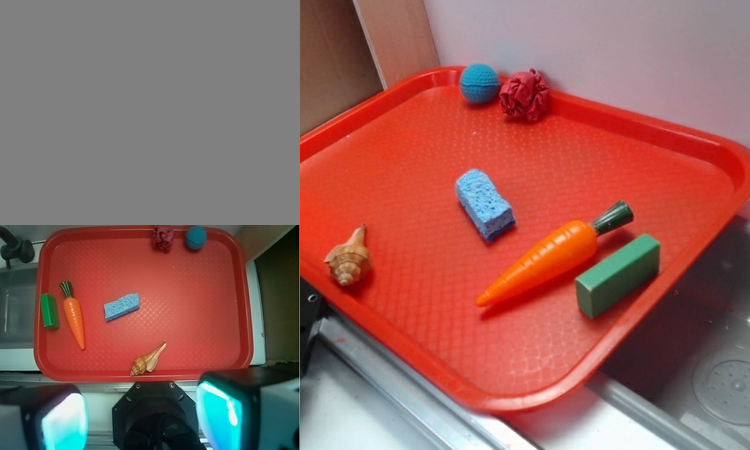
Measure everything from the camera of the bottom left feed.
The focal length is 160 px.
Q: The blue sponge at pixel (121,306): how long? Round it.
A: My estimate is 7 cm.
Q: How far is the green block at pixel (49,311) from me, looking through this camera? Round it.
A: The green block at pixel (49,311) sits about 28 cm away.
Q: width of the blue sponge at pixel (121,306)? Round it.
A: Something like 3 cm.
